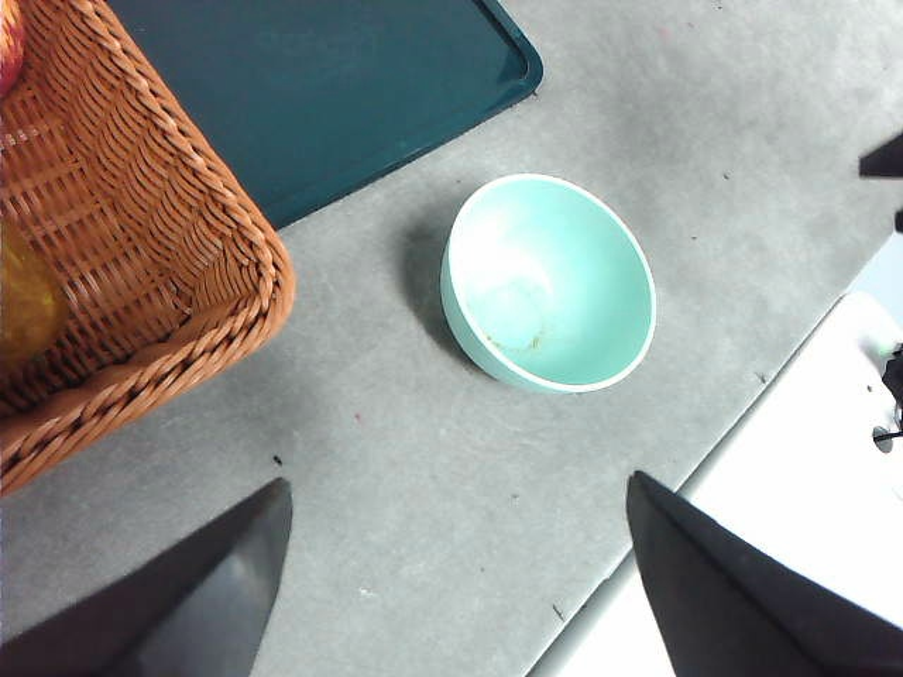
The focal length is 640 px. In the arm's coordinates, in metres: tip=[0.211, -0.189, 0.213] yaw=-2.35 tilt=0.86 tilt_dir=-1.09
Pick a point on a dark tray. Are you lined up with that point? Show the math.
Dark tray: pixel (326, 85)
Going straight down, the gripper lands at: (321, 581)
Error right in the image ≈ -0.024 m
Error up in the image ≈ 0.270 m
Image right, in the arm's axes = (cos(yaw), sin(yaw)) = (cos(-2.35), sin(-2.35)) = (-0.703, -0.711)
Image up, in the arm's axes = (-sin(yaw), cos(yaw)) = (0.711, -0.703)
Move = error right · image right + error up · image up = -0.024 · (-0.703, -0.711) + 0.270 · (0.711, -0.703) = (0.209, -0.173) m
Target = tip + move = (0.211, -0.189) + (0.209, -0.173) = (0.420, -0.362) m
Distance to move = √(0.209² + (-0.173)²) = 0.271 m
Lined up (within 0.02 m)? 0.271 ≥ 0.02, so no
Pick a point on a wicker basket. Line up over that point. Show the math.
Wicker basket: pixel (129, 270)
Going straight down, the gripper lands at: (321, 581)
Error right in the image ≈ -0.102 m
Error up in the image ≈ 0.129 m
Image right, in the arm's axes = (cos(yaw), sin(yaw)) = (cos(-2.35), sin(-2.35)) = (-0.703, -0.711)
Image up, in the arm's axes = (-sin(yaw), cos(yaw)) = (0.711, -0.703)
Move = error right · image right + error up · image up = -0.102 · (-0.703, -0.711) + 0.129 · (0.711, -0.703) = (0.163, -0.018) m
Target = tip + move = (0.211, -0.189) + (0.163, -0.018) = (0.374, -0.207) m
Distance to move = √(0.163² + (-0.018)²) = 0.164 m
Lined up before the move (within 0.02 m)? 0.164 ≥ 0.02, so no
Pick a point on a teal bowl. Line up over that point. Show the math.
Teal bowl: pixel (549, 282)
Going straight down, the gripper lands at: (321, 581)
Error right in the image ≈ 0.123 m
Error up in the image ≈ 0.175 m
Image right, in the arm's axes = (cos(yaw), sin(yaw)) = (cos(-2.35), sin(-2.35)) = (-0.703, -0.711)
Image up, in the arm's axes = (-sin(yaw), cos(yaw)) = (0.711, -0.703)
Move = error right · image right + error up · image up = 0.123 · (-0.703, -0.711) + 0.175 · (0.711, -0.703) = (0.038, -0.210) m
Target = tip + move = (0.211, -0.189) + (0.038, -0.210) = (0.249, -0.399) m
Distance to move = √(0.038² + (-0.210)²) = 0.213 m
Lined up before the move (within 0.02 m)? 0.213 ≥ 0.02, so no
